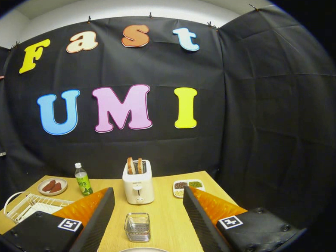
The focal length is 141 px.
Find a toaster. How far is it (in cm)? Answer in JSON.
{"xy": [138, 182], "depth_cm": 52.4}
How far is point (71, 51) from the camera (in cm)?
69.0
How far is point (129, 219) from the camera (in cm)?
38.2
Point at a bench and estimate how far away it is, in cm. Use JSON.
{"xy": [171, 228], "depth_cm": 40.1}
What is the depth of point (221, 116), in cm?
94.3
